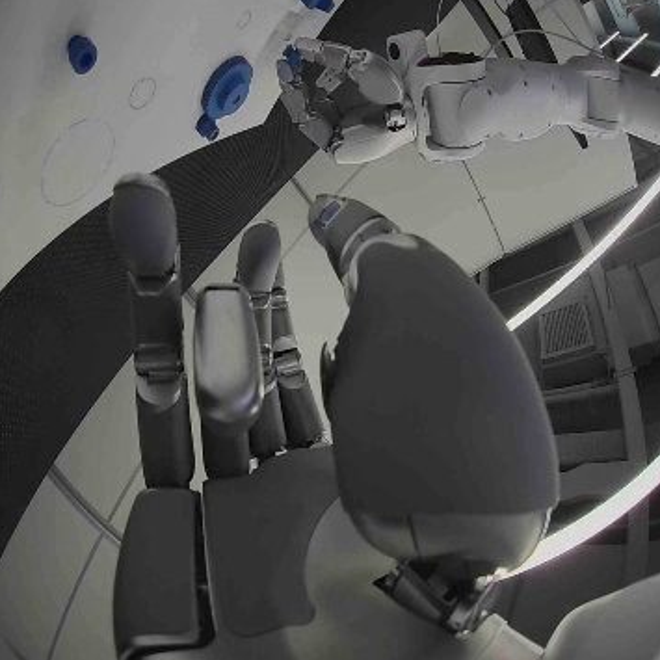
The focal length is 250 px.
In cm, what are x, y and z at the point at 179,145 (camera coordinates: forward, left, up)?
(20.1, 15.5, 14.7)

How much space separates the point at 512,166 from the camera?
0.828m

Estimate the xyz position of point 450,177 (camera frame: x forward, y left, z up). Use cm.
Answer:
(91.2, -51.5, 50.9)

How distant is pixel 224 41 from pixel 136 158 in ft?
0.364

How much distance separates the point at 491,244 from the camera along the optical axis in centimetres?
103.7

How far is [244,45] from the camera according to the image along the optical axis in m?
0.162

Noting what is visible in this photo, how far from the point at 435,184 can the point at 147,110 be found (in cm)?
106.1

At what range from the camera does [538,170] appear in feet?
2.607

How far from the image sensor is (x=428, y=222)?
3.359 ft

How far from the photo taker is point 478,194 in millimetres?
926

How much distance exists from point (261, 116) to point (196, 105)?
0.148 m

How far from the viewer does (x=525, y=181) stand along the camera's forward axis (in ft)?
2.757

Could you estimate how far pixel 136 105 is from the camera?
0.396 feet

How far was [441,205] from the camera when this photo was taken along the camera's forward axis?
0.976 m

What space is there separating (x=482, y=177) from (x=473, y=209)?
0.403ft

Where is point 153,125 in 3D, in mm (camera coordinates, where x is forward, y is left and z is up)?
(151, 150, 134)
